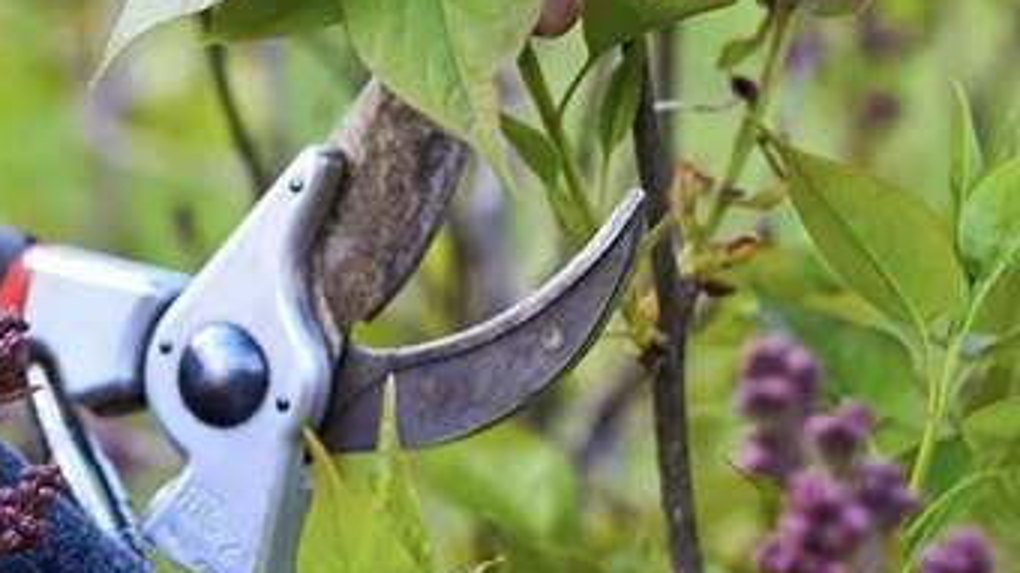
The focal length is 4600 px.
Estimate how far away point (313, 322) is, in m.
0.787
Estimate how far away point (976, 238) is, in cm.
71.1
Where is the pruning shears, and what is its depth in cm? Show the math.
Location: (292, 343)
Opposite edges: (46, 439), (640, 205)
Size in pixels = √((640 − 46)² + (439 − 205)²) = 638 px
Physical size ≈ 10.9 cm
Depth = focal length × physical size ÷ size in pixels = 4600 × 10.9 ÷ 638 = 78.6 cm
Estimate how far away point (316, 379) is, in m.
0.783
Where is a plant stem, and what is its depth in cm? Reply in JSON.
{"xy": [685, 517], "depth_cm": 74.1}
